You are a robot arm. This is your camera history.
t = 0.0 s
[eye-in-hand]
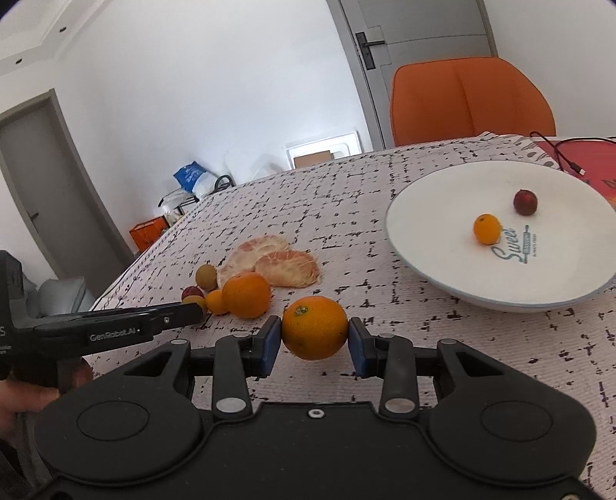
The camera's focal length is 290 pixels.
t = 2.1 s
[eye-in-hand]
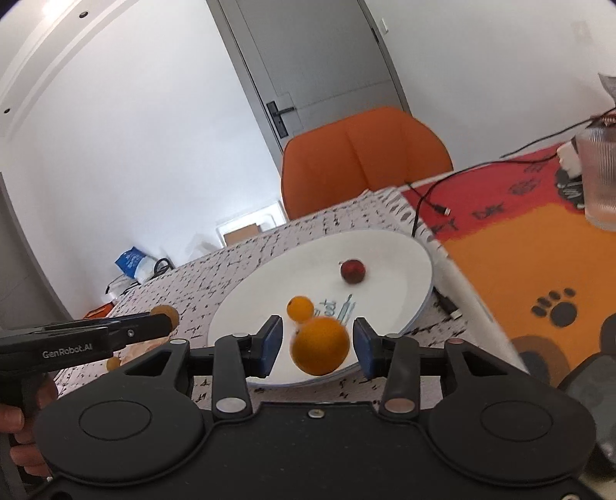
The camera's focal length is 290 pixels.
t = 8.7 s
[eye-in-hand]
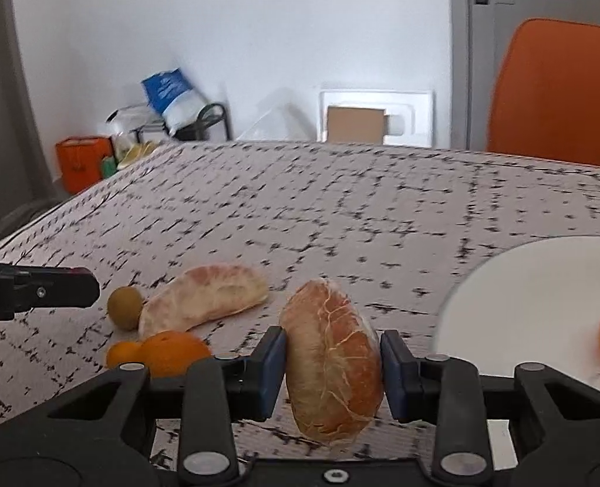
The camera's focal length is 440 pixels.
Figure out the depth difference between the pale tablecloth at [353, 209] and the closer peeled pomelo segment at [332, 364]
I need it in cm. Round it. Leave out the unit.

25

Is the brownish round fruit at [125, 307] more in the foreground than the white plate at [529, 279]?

no

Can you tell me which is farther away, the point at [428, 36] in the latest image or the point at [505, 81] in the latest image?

point at [428, 36] in the latest image

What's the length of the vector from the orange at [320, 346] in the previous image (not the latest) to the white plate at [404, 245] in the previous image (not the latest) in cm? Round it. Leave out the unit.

16

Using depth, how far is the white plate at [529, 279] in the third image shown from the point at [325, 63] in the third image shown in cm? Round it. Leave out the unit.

166

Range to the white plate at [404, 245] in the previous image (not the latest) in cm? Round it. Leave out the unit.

26

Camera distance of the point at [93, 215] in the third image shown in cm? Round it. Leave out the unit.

43

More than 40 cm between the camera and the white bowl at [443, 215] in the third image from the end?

no

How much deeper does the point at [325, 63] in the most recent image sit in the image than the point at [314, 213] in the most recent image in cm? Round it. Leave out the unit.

133

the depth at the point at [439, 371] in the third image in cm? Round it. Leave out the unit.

9

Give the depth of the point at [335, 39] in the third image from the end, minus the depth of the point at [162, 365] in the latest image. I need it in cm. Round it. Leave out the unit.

110

